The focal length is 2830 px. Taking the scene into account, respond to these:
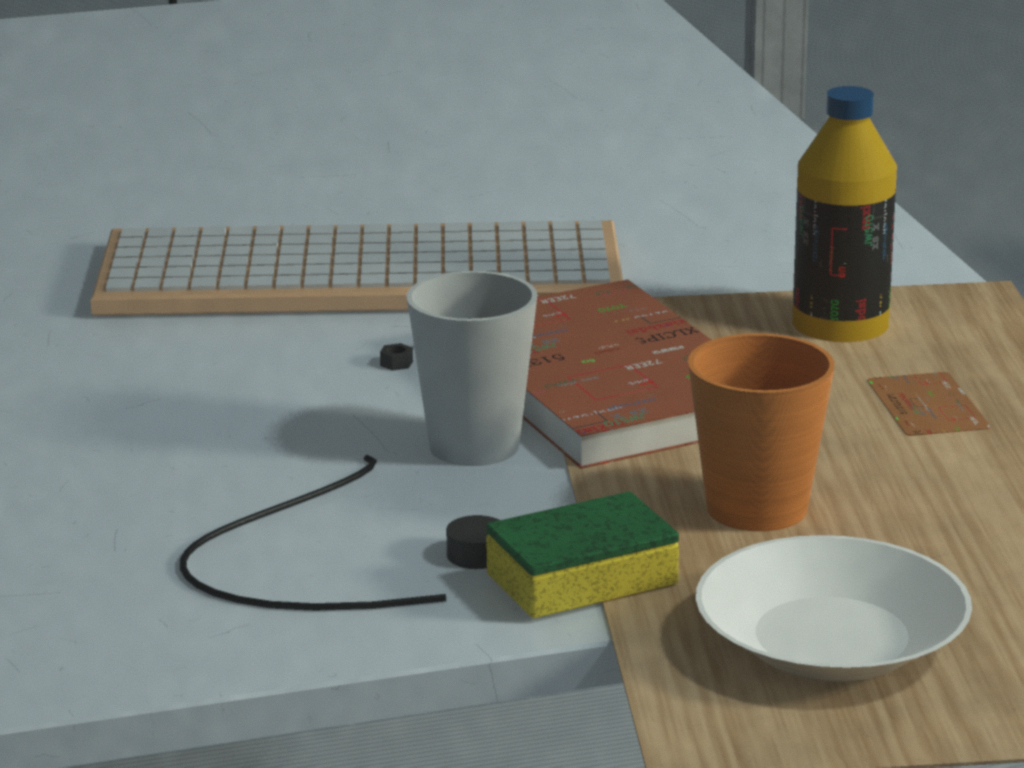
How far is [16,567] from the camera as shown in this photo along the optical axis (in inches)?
62.02

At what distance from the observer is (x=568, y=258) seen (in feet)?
6.365

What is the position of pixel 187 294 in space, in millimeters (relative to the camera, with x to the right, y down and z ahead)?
(-217, -60, 1895)

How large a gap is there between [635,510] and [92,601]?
0.301 m

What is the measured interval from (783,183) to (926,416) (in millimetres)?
426

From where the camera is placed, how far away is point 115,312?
1896mm

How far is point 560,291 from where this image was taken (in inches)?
74.72

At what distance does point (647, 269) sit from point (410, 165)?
277mm

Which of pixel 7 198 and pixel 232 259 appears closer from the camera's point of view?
pixel 232 259

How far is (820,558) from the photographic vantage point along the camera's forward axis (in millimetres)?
1536

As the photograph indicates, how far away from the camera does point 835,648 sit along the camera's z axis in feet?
4.831

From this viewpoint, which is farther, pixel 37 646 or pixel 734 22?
pixel 734 22

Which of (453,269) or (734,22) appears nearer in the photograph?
(453,269)

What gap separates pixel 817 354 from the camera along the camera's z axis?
1608mm

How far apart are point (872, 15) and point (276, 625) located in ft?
12.820

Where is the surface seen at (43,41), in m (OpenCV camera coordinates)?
(-0.409, -0.299, 2.467)

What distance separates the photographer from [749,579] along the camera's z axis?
4.983 feet
